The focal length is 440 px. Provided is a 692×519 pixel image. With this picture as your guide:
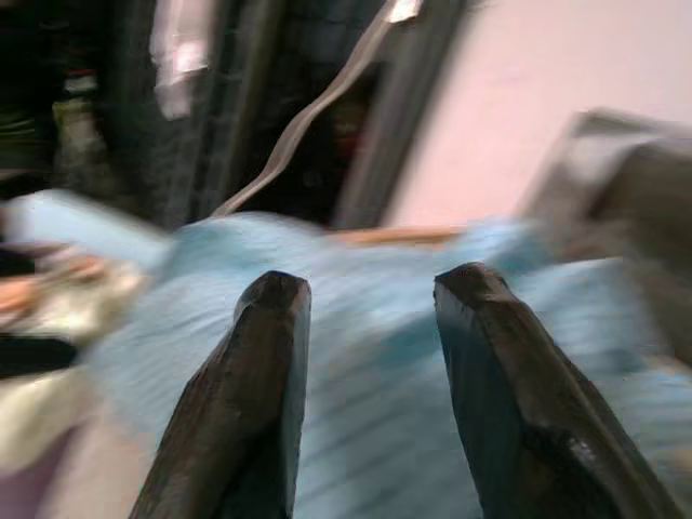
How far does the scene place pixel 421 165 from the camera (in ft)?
2.757

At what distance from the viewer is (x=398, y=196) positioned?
2.865 feet

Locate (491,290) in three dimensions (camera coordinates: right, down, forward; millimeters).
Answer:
(27, 7, 83)

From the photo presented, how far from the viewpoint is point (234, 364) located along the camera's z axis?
6.5cm

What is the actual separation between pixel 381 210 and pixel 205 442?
33.18 inches

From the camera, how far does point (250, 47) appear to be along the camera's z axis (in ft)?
3.832

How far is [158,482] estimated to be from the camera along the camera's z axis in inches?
2.24

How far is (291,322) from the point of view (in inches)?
2.91

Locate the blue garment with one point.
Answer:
(357, 358)

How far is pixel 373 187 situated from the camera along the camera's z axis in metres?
0.876

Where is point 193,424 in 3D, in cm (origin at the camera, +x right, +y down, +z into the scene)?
(-2.1, 2.4, 6.0)

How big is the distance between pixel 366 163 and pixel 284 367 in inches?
32.50

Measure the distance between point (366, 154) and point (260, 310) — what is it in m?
0.815

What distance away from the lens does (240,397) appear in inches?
2.40

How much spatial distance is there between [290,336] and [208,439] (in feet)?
0.064
